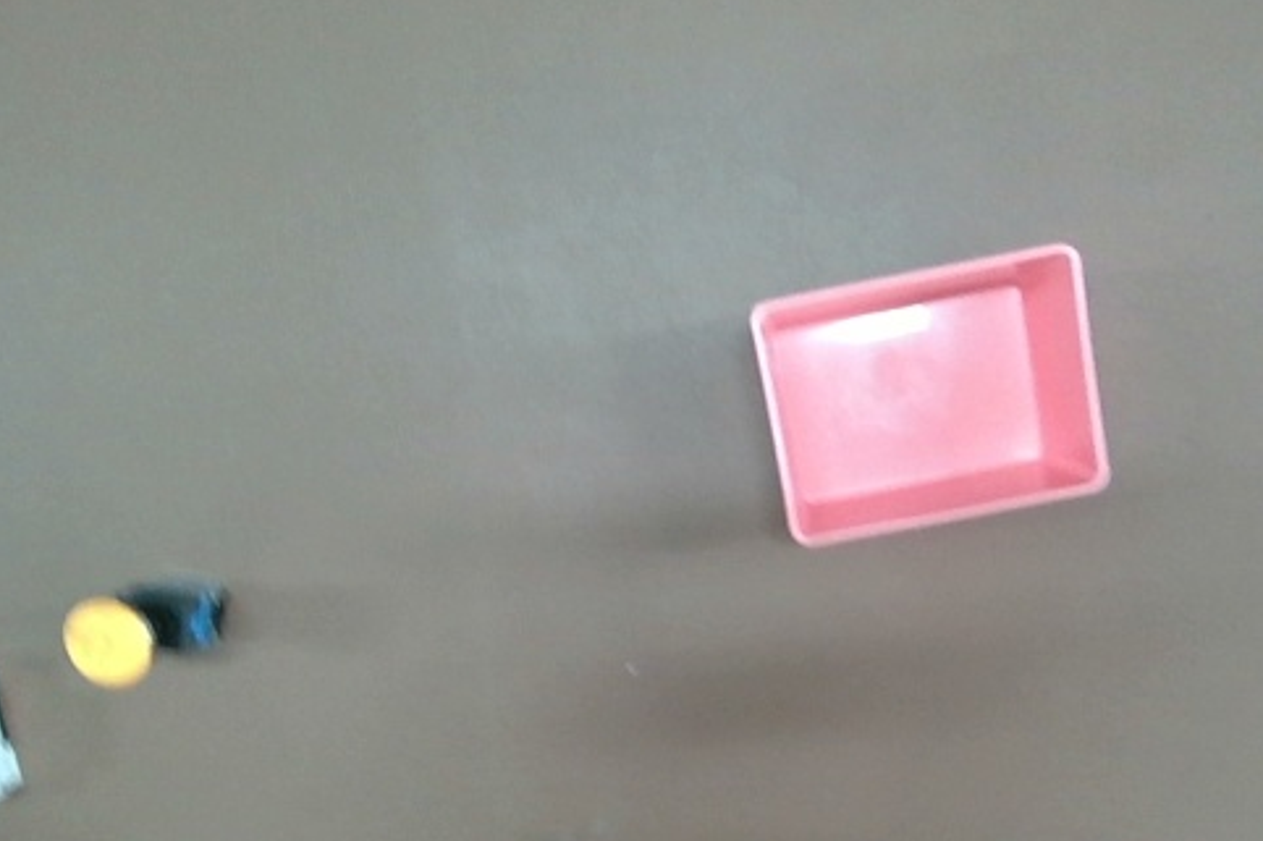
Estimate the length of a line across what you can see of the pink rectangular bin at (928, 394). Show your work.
Real size: about 15.5 cm
Opposite edges: (773, 426), (1090, 366)
Size in pixels = sqrt((1090 - 773)^2 + (426 - 366)^2) = 323 px
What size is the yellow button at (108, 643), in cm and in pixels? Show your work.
Real size: about 4.2 cm
Opposite edges: (108, 598), (108, 687)
Size in pixels = 687 - 598 = 89 px
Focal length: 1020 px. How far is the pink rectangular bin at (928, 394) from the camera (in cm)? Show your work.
Distance from the camera = focal length * real size / size in pixels = 1020 * 15.5 / 323 = 48.9 cm
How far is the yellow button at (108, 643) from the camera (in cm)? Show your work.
Distance from the camera = focal length * real size / size in pixels = 1020 * 4.2 / 89 = 48.1 cm
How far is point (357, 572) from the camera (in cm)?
53.9
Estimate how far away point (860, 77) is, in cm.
49.0
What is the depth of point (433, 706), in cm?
55.2
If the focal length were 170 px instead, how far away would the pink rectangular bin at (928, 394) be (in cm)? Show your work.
Distance from the camera = focal length * real size / size in pixels = 170 * 15.5 / 323 = 8.2 cm
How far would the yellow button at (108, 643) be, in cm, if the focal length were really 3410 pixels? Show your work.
Distance from the camera = focal length * real size / size in pixels = 3410 * 4.2 / 89 = 160.9 cm
